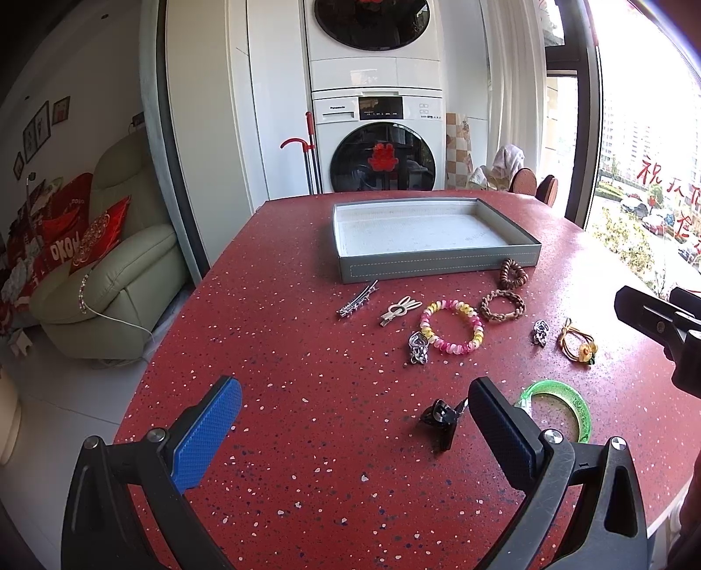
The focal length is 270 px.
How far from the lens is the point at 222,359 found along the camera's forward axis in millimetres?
243

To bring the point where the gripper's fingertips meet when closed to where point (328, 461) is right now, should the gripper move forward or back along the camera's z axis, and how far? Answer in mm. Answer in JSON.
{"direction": "forward", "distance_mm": 30}

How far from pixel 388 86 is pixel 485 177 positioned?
0.577 m

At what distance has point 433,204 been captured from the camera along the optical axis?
0.478 m

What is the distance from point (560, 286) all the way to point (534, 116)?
1.007m

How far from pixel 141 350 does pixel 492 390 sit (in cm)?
113.5

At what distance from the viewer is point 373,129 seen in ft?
3.338

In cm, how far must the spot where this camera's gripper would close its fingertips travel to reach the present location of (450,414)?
8.5

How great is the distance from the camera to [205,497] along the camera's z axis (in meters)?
0.133

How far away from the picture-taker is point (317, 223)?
1.618 feet

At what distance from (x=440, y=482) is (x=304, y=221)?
48.7cm

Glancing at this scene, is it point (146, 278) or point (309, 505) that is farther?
point (146, 278)

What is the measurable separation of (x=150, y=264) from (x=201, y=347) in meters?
0.834

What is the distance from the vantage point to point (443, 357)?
226 mm

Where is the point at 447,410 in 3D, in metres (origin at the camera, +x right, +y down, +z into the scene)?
(0.064, 0.075, 0.166)

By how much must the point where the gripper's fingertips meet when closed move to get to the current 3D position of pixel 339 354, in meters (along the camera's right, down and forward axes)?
(-0.012, 0.015, 0.108)

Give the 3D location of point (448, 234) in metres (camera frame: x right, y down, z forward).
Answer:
(0.155, -0.105, 0.411)

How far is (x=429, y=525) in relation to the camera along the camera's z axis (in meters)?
0.118

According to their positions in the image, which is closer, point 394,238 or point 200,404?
point 200,404

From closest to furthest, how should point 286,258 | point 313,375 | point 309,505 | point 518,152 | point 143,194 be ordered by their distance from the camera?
point 309,505 < point 313,375 < point 286,258 < point 518,152 < point 143,194

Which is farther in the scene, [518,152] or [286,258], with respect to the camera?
[518,152]

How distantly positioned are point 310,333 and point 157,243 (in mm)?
941

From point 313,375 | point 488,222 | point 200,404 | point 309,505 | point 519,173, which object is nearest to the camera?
point 200,404

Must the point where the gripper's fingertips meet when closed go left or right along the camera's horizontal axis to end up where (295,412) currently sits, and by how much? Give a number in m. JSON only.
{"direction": "left", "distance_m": 0.045}

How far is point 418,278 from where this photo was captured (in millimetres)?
324

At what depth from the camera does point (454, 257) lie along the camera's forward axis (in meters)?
0.312

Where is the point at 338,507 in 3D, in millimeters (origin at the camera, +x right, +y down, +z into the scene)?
(-9, 131, 134)
